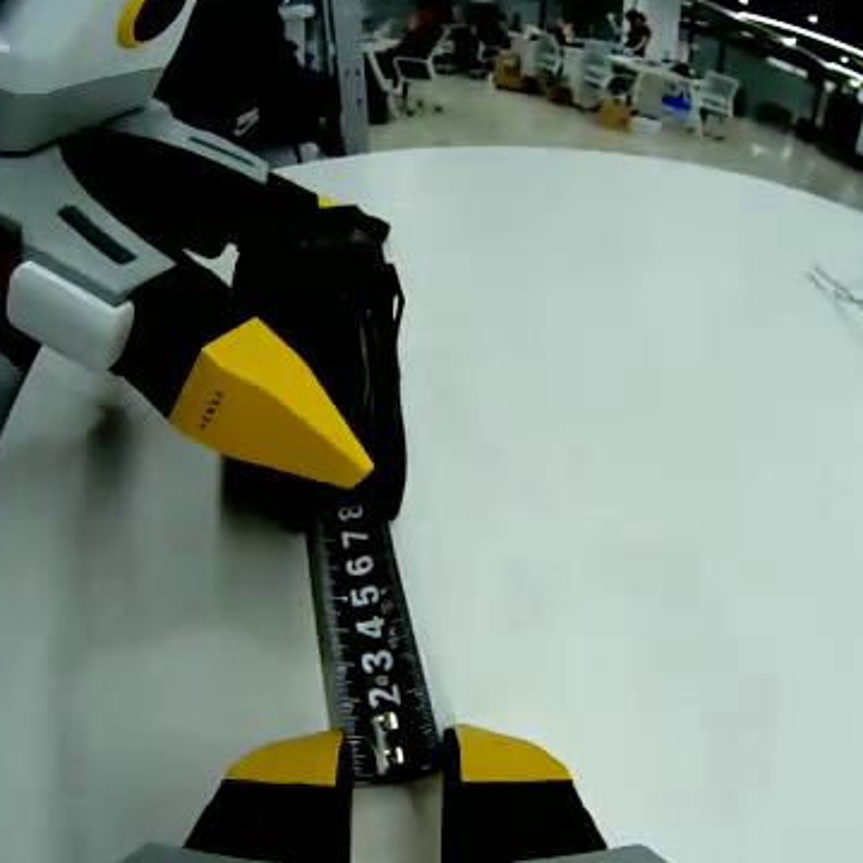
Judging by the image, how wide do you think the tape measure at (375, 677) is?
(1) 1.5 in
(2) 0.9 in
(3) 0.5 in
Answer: (2) 0.9 in
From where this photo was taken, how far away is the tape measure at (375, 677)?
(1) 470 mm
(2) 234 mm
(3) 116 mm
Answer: (3) 116 mm
